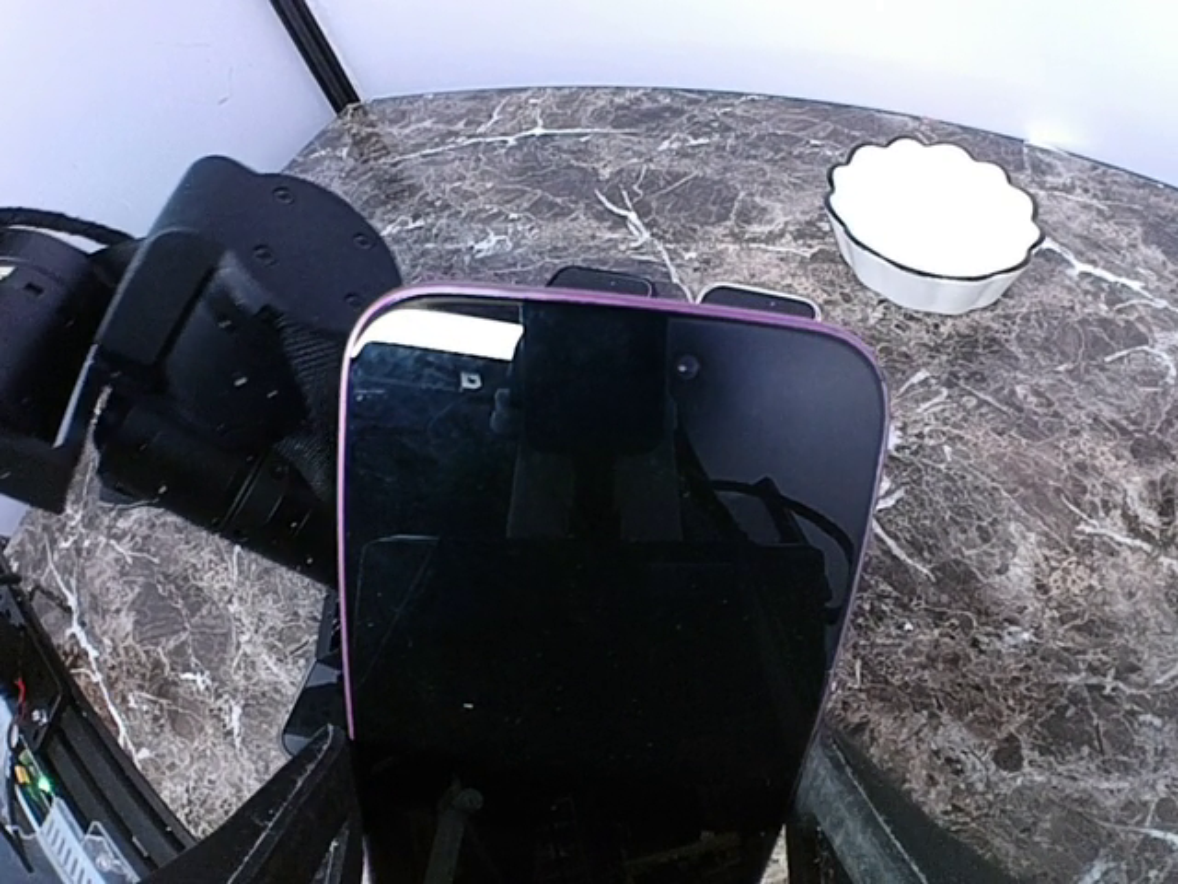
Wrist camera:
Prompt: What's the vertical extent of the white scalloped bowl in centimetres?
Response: It's 4.4cm tall.

